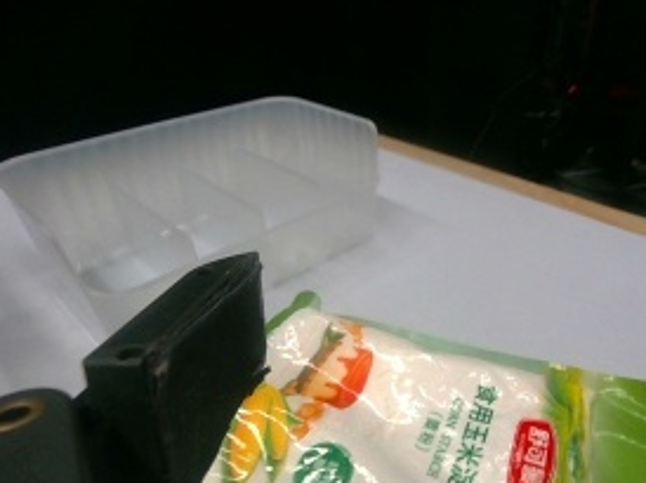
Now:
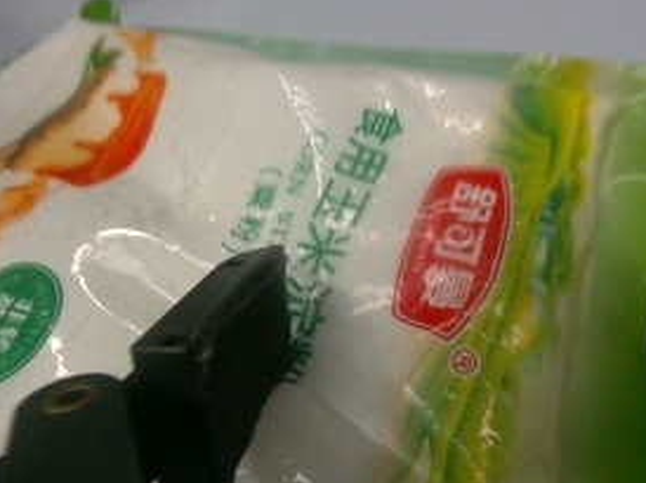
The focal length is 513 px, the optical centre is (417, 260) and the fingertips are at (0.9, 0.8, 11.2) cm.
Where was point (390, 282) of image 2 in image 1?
[506, 472]
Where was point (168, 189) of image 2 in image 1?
[382, 414]
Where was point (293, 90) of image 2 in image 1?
[440, 370]
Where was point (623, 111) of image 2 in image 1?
[598, 397]
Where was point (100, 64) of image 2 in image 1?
[331, 339]
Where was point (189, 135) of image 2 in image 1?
[388, 387]
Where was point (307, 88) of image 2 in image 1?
[447, 369]
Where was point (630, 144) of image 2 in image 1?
[603, 415]
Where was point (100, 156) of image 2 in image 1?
[340, 392]
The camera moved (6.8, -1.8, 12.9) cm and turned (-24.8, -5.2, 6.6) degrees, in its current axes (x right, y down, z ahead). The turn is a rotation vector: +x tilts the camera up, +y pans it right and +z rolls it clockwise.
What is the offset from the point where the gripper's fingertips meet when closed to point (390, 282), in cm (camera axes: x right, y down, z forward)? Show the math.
Same point in image 1: (506, 472)
Lens distortion: small
Corrected for the turn = (506, 472) rotated by (24.8, 5.2, -6.6) degrees = (557, 228)
Disparity in x = 557 − 390 = 167 px
Pixels from centre = 557 − 417 = 140 px
Depth = (focal length × move right − pixels from centre × move ahead) / disparity = (513 × 6.8 − 140 × 12.9) / 167 = (3488.4 − 1806) / 167 = 1682.4 / 167 = 10.1 cm
Right of the camera = (x − centre x) × depth / focal length = (390 − 417) × 10.1 / 513 = -0.5 cm
Down from the camera = (y − centre y) × depth / focal length = (282 − 260) × 10.1 / 513 = 0.4 cm
From the fingertips = (right, down, depth) − fingertips = (-0.5, 0.4, 10.1) − (0.9, 0.8, 11.2) = (-1.4, -0.4, -1.1) cm
If I closed now, would that point be between the fingertips? yes
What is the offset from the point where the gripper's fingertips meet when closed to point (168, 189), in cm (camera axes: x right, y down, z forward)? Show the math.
Same point in image 1: (382, 414)
Lens distortion: small
Corrected for the turn = (382, 414) rotated by (24.8, 5.2, -6.6) degrees = (434, 188)
Disparity in x = 434 − 168 = 266 px
Pixels from centre = 434 − 417 = 17 px
Depth = (focal length × move right − pixels from centre × move ahead) / disparity = (513 × 6.8 − 17 × 12.9) / 266 = (3488.4 − 219.3) / 266 = 3269.1 / 266 = 12.3 cm
Right of the camera = (x − centre x) × depth / focal length = (168 − 417) × 12.3 / 513 = -6.0 cm
Down from the camera = (y − centre y) × depth / focal length = (189 − 260) × 12.3 / 513 = -1.7 cm
From the fingertips = (right, down, depth) − fingertips = (-6.0, -1.7, 12.3) − (0.9, 0.8, 11.2) = (-6.9, -2.5, 1.1) cm
If I closed now, would that point be between the fingertips? no
